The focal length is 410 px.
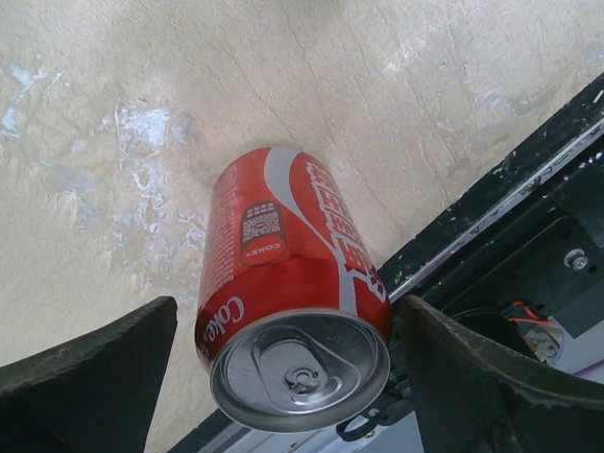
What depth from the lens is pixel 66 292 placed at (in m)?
0.234

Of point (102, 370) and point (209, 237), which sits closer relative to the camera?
point (102, 370)

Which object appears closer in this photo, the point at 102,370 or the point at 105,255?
the point at 102,370

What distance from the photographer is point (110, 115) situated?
7.35 inches

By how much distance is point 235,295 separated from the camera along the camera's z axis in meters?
0.116

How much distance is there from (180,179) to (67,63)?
6.8cm

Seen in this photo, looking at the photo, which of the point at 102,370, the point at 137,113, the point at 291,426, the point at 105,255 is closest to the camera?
the point at 102,370

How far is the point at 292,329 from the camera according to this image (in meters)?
0.112

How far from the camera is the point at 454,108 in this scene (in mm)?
204

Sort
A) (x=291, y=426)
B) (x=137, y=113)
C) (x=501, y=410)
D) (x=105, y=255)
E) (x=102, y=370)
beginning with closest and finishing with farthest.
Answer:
(x=501, y=410) < (x=102, y=370) < (x=291, y=426) < (x=137, y=113) < (x=105, y=255)

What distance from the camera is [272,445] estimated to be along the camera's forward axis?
1.079ft

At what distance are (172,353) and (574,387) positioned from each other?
0.816 feet

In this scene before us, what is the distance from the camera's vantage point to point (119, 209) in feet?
0.692

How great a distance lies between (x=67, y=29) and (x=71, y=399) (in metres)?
0.152

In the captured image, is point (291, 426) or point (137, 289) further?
point (137, 289)

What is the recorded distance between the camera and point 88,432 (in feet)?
0.289

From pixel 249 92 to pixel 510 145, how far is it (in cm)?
14.2

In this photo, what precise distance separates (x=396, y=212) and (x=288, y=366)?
0.450 ft

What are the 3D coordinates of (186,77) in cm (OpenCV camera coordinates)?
(-5.1, -6.6, 18.2)

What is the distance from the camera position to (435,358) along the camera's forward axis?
0.107 meters

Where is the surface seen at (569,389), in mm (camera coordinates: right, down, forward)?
(43, 27, 64)

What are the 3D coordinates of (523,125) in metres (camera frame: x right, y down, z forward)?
(0.118, -0.054, 0.213)

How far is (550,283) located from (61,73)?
30.1 centimetres
